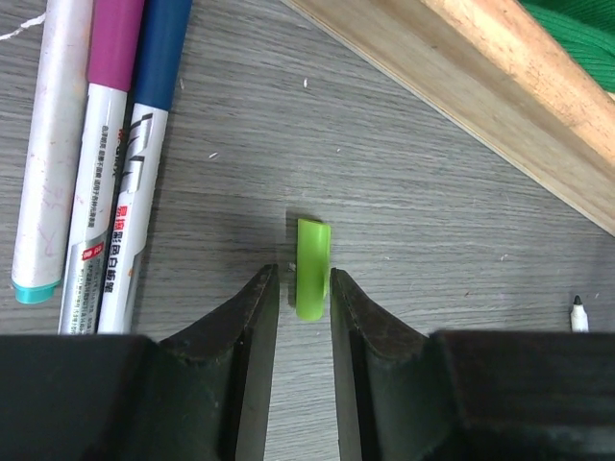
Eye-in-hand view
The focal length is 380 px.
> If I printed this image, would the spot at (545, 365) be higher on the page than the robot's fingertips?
Nope.
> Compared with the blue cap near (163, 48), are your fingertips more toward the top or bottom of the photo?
The fingertips are nearer the bottom of the photo than the blue cap near (163, 48).
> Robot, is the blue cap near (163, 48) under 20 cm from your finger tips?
Yep.
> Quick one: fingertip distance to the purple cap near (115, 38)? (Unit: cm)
Looks like 9.8 cm.
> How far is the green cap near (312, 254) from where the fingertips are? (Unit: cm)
Approximately 1.0 cm.
